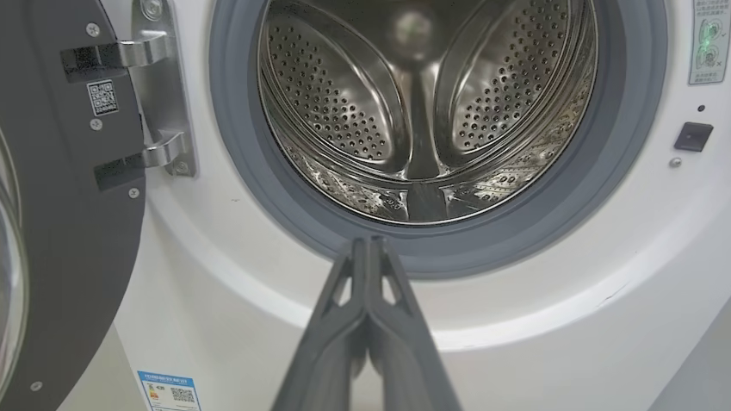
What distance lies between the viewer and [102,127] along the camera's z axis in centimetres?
28.7

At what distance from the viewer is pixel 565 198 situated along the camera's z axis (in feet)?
1.21

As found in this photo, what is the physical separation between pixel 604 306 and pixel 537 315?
0.06 meters

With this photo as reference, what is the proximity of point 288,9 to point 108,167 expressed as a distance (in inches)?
18.13

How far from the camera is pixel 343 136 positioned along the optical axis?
0.77 meters

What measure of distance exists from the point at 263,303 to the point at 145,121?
200 mm

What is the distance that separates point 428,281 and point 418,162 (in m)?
0.39

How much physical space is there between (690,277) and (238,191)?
16.34 inches

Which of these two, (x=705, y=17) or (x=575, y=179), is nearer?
(x=705, y=17)

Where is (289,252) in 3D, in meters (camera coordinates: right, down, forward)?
(-0.075, 0.047, 0.419)

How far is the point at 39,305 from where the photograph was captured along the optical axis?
285 millimetres

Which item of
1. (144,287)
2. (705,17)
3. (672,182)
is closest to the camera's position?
(705,17)

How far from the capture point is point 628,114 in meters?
0.32

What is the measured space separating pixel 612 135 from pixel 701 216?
10.7 centimetres

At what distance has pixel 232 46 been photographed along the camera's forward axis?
32.2 cm

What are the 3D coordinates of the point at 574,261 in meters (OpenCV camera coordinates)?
(0.198, 0.053, 0.398)

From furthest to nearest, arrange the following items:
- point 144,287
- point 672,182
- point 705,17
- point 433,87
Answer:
point 433,87, point 144,287, point 672,182, point 705,17

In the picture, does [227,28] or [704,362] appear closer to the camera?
[227,28]

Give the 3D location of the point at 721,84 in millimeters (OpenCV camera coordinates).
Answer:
(264, -90, 307)

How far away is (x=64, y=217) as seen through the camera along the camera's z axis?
0.28 metres

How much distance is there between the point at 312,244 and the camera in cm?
40.9

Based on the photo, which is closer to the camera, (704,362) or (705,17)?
(705,17)

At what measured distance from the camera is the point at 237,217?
0.40 meters
